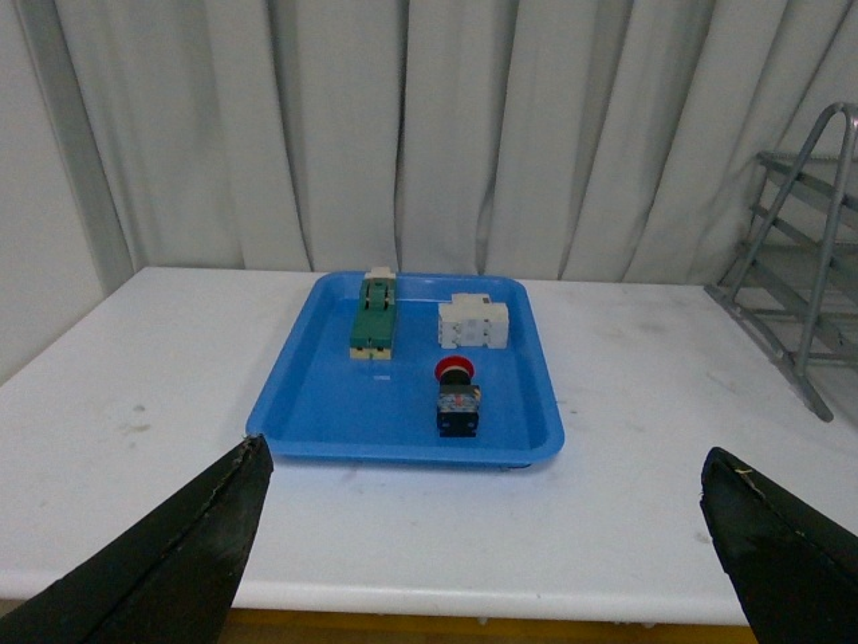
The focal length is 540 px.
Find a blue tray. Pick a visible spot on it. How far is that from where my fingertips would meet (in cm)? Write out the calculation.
Where the fingertips would meet: at (475, 442), depth ≈ 10.2 cm
Blue tray: at (321, 401), depth ≈ 51.9 cm
Ahead = object depth - fingertip depth = 51.9 - 10.2 = 41.7 cm
Right of the fingertips ≈ -11.3 cm
Down from the fingertips ≈ 4.8 cm
Straight-line distance = sqrt(ahead^2 + right^2 + down^2) = sqrt(41.7^2 + (-11.3)^2 + 4.8^2) = 43.5 cm
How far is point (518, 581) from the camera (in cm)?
36.2
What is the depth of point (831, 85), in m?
0.58
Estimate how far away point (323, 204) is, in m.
0.68
